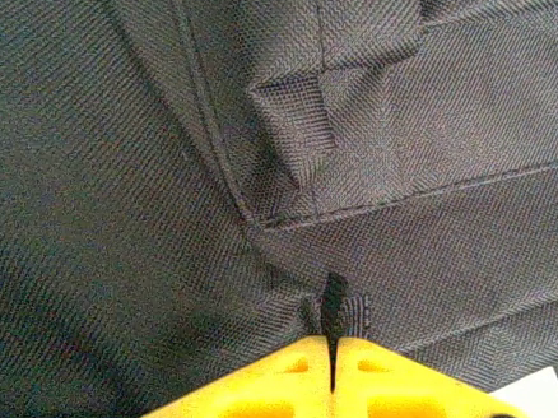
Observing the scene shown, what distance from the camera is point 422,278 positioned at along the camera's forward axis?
0.133 meters

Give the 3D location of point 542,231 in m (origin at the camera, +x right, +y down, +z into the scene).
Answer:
(0.077, 0.007, 0.140)

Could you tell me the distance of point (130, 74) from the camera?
11.7cm

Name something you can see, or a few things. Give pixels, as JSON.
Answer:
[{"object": "backpack", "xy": [173, 65]}]

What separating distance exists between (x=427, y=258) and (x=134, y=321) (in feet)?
0.250

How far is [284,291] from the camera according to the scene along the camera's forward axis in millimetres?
121

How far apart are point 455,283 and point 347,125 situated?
5.4cm

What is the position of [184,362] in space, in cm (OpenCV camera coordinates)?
(-2.3, 3.7, 12.6)

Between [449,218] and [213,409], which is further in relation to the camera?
[449,218]

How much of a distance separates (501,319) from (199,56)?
108mm

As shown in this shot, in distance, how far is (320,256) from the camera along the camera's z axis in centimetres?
12.5

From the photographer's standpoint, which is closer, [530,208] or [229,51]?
[229,51]

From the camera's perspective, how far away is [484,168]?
0.440 feet

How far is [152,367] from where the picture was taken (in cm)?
12.7

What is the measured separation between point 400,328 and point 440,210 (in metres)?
0.033

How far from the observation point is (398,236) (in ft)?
0.432

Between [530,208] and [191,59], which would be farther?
[530,208]

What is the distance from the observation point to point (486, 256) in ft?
0.449
